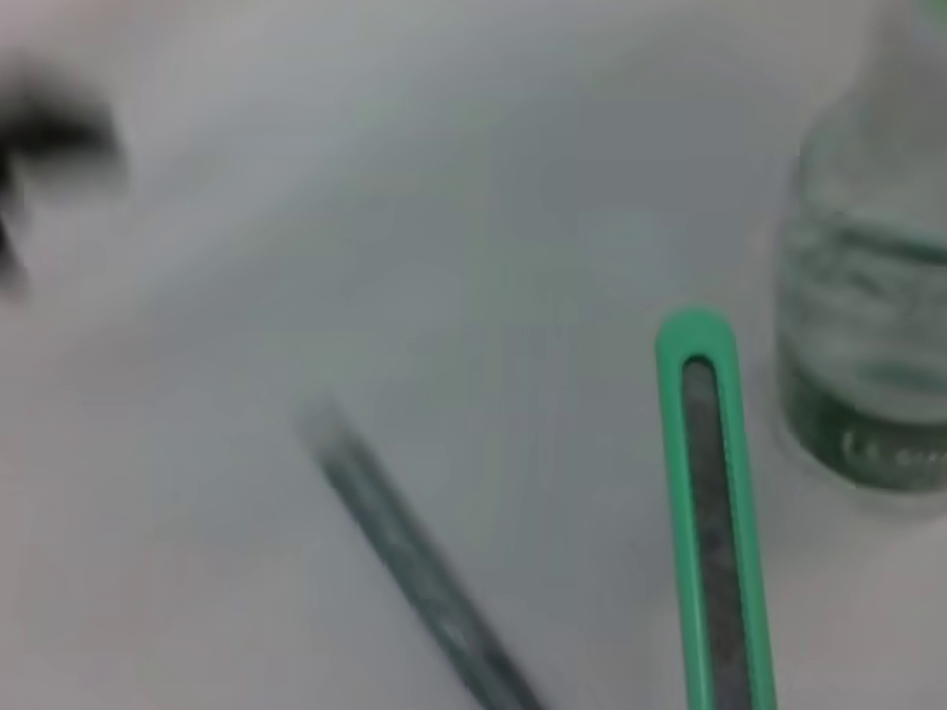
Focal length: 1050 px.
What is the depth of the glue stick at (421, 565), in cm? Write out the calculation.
Physical span ≈ 1.6 cm
Endpoints: (396, 583), (439, 554)
Apparent span = √((439 - 396)² + (583 - 554)²) = 52 px
Distance from the camera = focal length · physical span / apparent span = 1050 · 1.6 / 52 = 32.3 cm
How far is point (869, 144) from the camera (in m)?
0.17
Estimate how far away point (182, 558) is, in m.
0.35
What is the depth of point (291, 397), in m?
0.36
